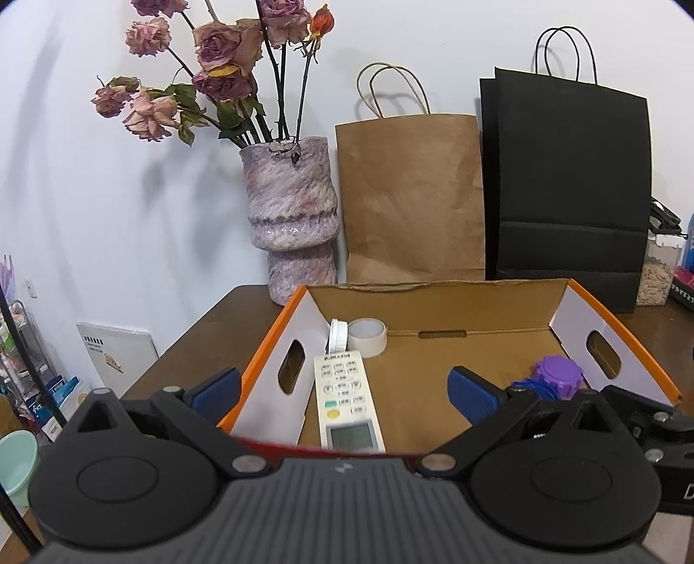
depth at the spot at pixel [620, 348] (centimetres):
21
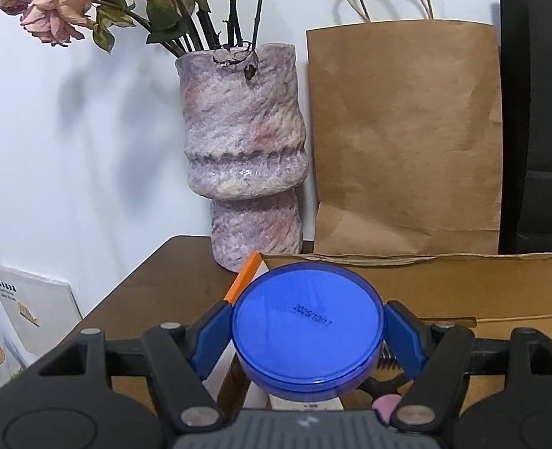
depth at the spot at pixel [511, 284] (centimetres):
26
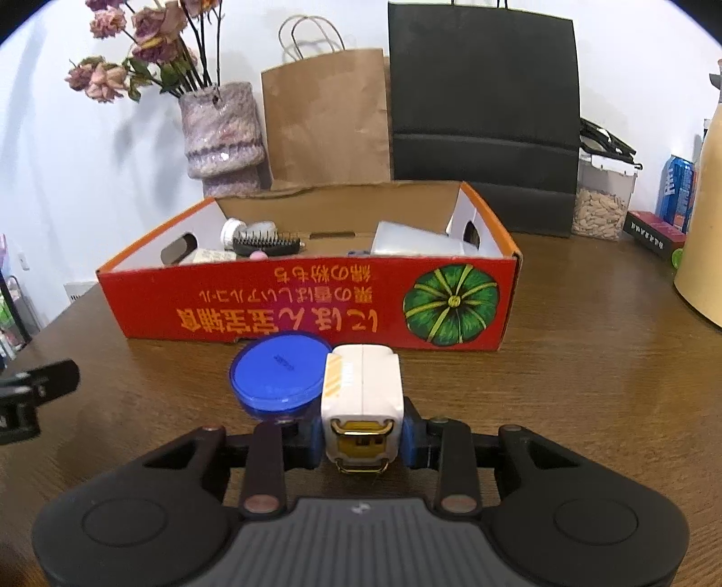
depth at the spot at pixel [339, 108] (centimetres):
41
